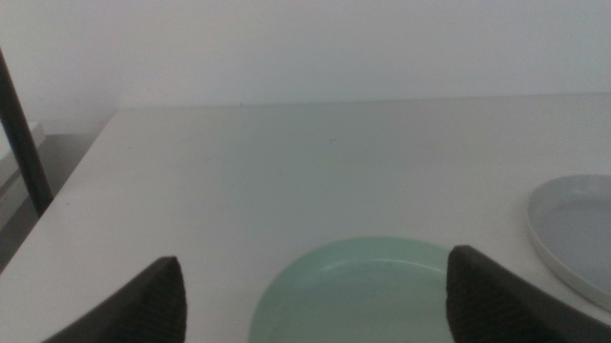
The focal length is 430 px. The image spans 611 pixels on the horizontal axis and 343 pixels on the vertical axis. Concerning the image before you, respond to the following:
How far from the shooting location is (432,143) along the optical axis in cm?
51.3

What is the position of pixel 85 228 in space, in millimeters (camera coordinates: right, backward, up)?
(-196, -387, -50)

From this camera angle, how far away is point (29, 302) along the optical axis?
315mm

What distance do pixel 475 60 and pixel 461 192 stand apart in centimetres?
26.2

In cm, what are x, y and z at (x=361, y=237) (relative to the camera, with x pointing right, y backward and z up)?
(4.4, -33.7, -5.2)

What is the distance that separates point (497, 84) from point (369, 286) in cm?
43.0

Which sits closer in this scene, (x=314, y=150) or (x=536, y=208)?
(x=536, y=208)

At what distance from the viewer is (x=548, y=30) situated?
0.582m

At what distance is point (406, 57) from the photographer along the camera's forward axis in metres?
0.592

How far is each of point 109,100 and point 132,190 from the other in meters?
0.229

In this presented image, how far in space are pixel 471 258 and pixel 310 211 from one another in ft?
0.970

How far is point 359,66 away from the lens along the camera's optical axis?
59.5 cm

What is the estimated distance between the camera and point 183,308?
0.384 ft

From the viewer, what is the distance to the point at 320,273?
12.74 inches

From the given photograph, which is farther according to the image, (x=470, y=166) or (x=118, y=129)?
(x=118, y=129)

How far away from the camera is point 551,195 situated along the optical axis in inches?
16.19

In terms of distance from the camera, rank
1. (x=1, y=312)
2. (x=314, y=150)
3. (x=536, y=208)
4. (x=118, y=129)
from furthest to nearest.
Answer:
(x=118, y=129) > (x=314, y=150) > (x=536, y=208) > (x=1, y=312)
